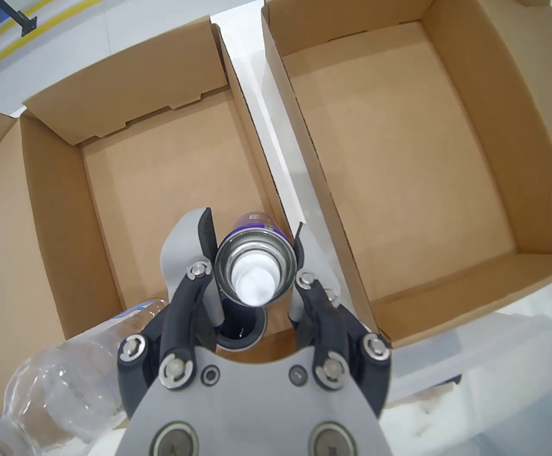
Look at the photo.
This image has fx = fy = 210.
Tell me how wide the white cap is.
24 millimeters
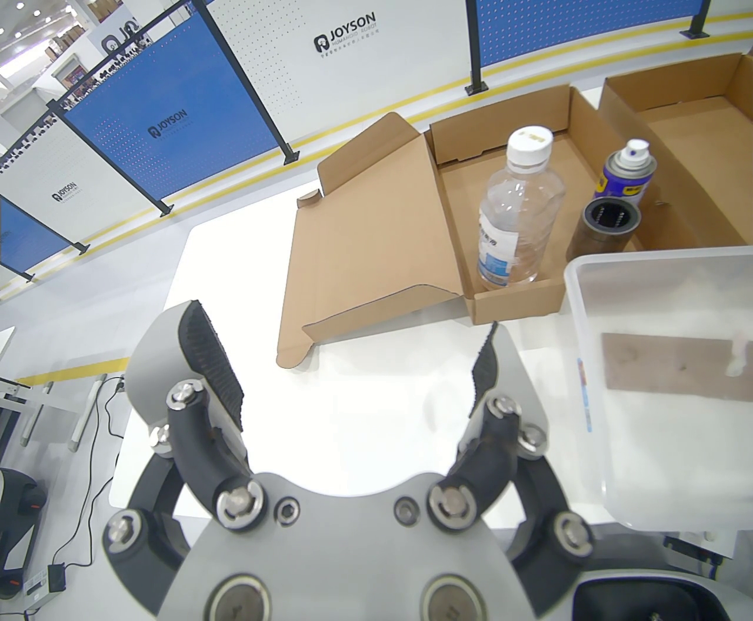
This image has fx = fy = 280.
Tell me how wide the spray can @ <628, 169> is.
(1) 43 millimeters (2) 29 millimeters
1
